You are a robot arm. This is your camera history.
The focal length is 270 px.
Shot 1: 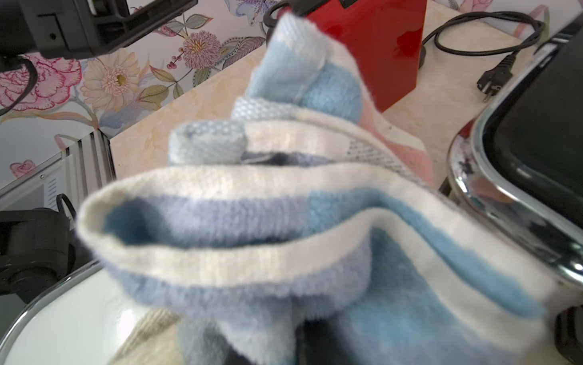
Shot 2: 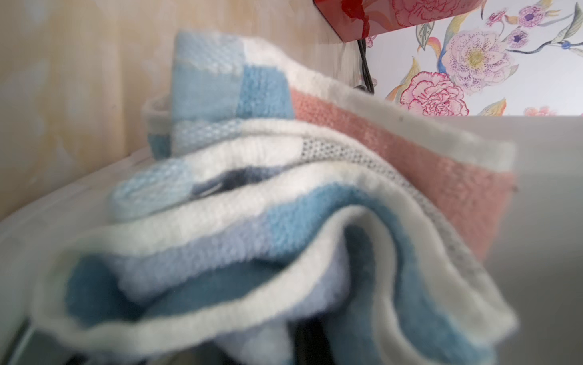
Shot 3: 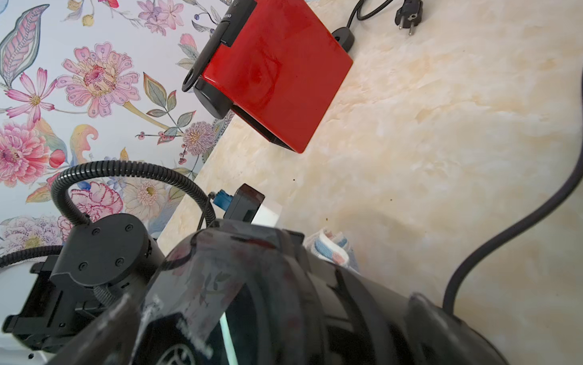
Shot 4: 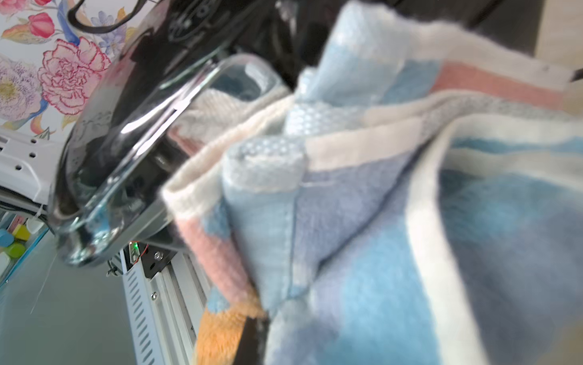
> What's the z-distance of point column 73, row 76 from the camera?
roughly 0.535 m
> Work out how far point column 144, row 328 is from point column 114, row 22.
roughly 0.562 m
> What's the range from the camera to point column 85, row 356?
roughly 0.389 m
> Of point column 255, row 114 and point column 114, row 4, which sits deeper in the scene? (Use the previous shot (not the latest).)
point column 114, row 4
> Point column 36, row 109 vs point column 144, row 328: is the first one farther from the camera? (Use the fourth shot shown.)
yes
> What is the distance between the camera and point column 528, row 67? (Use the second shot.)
roughly 0.537 m
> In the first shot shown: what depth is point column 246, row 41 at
roughly 0.624 m
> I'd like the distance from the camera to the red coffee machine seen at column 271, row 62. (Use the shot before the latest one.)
roughly 0.385 m
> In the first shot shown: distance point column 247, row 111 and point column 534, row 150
roughly 0.142 m
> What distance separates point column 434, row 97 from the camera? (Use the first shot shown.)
roughly 0.440 m
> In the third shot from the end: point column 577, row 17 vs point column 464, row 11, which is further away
point column 577, row 17
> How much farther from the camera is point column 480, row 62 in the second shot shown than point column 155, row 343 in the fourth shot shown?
0.222 m
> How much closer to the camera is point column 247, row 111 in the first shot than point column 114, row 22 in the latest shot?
0.459 m
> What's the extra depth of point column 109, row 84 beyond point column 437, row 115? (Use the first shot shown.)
roughly 0.103 m
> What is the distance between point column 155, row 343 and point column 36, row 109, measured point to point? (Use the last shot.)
roughly 0.536 m
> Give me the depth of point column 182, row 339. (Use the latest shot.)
roughly 0.324 m
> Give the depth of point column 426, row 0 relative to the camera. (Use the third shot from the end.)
roughly 0.310 m
